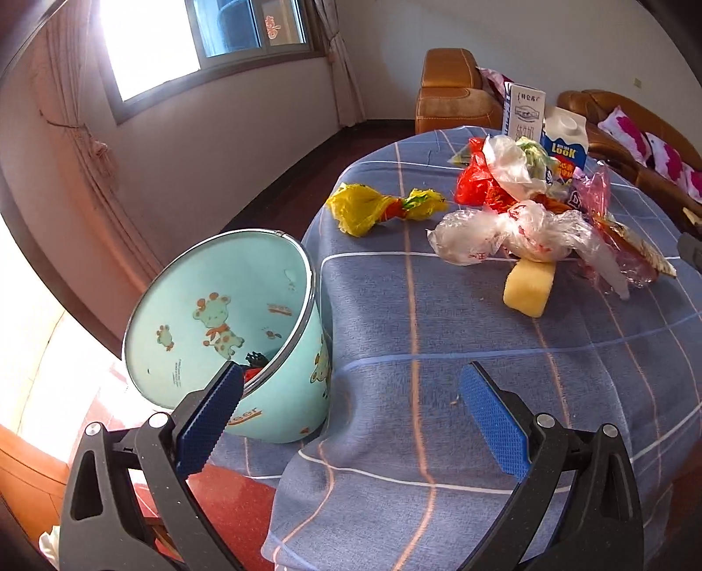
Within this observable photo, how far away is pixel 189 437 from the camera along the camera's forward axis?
2.37 inches

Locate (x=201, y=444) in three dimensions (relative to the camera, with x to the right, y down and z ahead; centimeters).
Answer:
(-4.7, 4.9, 6.5)

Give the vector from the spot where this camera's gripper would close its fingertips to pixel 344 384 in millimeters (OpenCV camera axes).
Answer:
(-5, 29, 43)

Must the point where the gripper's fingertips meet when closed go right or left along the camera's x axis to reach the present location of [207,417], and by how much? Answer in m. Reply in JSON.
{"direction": "left", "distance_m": 0.047}

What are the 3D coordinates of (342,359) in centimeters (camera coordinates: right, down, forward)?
(-0.6, 4.7, 17.8)

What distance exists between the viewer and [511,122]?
0.272m

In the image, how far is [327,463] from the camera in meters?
0.174

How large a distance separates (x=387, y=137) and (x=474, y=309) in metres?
2.507

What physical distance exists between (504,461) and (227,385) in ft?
0.326

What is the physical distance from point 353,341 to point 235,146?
56.76 inches

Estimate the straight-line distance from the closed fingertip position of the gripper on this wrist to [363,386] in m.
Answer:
0.034

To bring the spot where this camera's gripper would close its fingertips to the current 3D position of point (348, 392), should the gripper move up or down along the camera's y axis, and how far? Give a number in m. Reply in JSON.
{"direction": "down", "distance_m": 0.032}

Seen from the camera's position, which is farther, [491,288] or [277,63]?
[277,63]

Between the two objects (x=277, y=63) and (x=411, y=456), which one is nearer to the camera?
(x=411, y=456)

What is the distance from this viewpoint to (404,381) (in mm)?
142

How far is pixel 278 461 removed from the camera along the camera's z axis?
0.315 metres

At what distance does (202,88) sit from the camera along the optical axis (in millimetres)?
876

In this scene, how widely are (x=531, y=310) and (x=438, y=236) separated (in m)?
0.080

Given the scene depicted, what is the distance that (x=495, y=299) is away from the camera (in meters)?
0.173

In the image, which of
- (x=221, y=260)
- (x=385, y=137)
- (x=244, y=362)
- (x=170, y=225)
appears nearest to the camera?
(x=221, y=260)

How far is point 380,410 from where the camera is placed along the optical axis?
0.141 meters

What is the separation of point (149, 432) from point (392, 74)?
271.7 centimetres

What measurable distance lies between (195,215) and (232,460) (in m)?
1.129

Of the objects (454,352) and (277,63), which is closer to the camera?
(454,352)

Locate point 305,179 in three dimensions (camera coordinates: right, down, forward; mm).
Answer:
(-330, -779, 1805)

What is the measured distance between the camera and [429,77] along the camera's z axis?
38.68 inches

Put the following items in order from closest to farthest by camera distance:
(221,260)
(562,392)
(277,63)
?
(562,392), (221,260), (277,63)
